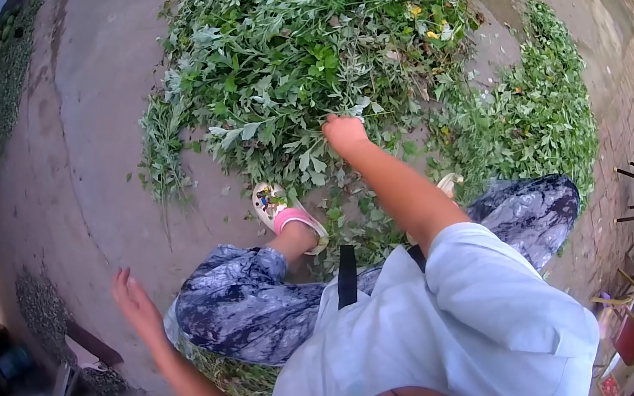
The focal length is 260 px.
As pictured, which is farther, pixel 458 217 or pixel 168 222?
pixel 168 222

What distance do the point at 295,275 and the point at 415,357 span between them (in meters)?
0.62

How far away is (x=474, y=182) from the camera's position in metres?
0.66

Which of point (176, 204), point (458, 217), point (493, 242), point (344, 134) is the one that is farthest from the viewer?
point (176, 204)

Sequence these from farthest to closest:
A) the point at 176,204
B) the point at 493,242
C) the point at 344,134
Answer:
1. the point at 176,204
2. the point at 344,134
3. the point at 493,242

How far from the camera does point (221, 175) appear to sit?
0.76m

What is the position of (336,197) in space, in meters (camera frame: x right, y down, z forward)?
(0.057, -0.002, 0.749)

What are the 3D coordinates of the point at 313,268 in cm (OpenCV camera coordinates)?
(-1.3, 21.9, 77.4)

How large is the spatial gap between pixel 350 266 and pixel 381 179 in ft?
0.60

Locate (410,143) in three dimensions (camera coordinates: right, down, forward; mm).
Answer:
(281, -160, 724)

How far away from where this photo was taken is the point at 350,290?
0.40 metres

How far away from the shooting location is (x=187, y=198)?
0.74m

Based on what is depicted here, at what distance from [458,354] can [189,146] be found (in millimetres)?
844

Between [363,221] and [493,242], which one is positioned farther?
[363,221]

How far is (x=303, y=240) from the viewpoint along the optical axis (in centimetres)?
66.4

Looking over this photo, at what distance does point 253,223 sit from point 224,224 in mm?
95

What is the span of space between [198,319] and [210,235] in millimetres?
500

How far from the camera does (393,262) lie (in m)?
0.38

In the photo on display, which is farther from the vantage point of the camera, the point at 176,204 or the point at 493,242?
the point at 176,204

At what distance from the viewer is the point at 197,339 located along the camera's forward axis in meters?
0.33

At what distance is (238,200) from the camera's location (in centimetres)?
76.6

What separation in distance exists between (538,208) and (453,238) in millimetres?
243

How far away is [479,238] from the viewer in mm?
235
